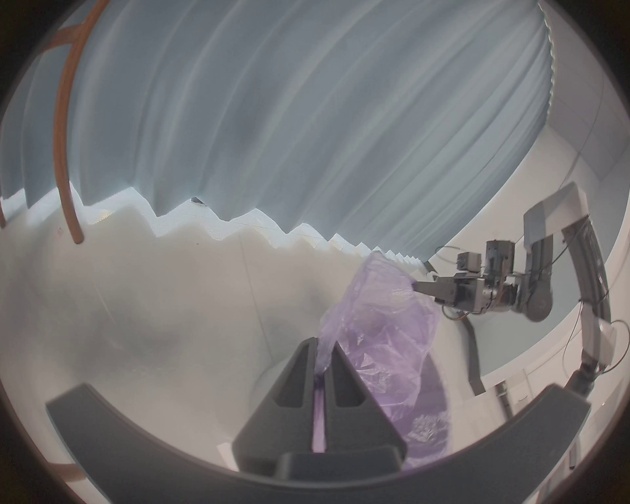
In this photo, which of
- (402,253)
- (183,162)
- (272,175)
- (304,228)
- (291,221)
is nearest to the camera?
(183,162)

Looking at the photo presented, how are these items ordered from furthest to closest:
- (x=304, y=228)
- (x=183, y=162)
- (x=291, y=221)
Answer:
(x=304, y=228) → (x=291, y=221) → (x=183, y=162)

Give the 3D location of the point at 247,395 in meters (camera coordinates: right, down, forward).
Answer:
(-0.117, 0.250, 0.227)

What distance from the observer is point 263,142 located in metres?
0.307

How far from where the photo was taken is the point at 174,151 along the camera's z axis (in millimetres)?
237

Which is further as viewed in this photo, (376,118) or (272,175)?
(272,175)

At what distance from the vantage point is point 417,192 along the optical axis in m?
0.731

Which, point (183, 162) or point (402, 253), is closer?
point (183, 162)

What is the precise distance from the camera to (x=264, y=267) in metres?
0.461

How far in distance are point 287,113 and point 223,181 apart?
218 millimetres

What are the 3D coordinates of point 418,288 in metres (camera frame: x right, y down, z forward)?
(0.161, 0.058, 0.236)

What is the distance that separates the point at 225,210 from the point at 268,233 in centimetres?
19.0

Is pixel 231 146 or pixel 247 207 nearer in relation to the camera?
pixel 231 146

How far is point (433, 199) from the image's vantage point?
0.833 metres

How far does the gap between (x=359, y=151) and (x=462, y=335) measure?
186.8 cm

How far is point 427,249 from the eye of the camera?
1560 millimetres

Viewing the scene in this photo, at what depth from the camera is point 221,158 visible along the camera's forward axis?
0.341 metres

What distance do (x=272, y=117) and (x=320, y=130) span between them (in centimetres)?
16.5

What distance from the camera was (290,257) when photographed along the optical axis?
558mm

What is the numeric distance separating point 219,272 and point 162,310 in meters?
0.153

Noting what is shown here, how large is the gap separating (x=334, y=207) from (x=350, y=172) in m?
0.145

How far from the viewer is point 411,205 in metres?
0.801

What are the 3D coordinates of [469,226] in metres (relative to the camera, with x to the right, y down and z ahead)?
(1.866, -0.302, 1.599)
